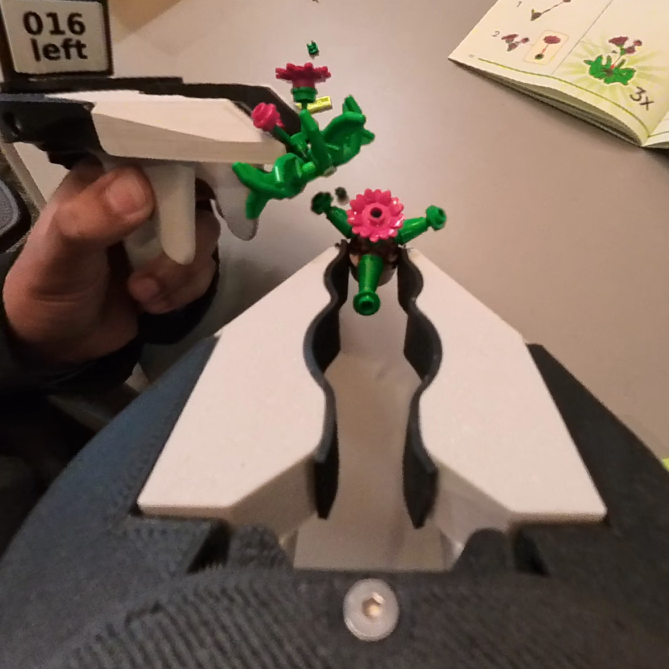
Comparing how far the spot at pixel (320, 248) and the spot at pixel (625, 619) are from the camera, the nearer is the spot at pixel (625, 619).
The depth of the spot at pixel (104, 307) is 23.6 centimeters.
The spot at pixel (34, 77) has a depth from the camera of 21.2 centimeters.
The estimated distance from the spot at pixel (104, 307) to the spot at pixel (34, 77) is 10.9 centimeters.
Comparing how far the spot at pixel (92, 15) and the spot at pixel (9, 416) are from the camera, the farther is the spot at pixel (9, 416).
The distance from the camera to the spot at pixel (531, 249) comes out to 24.6 centimeters.
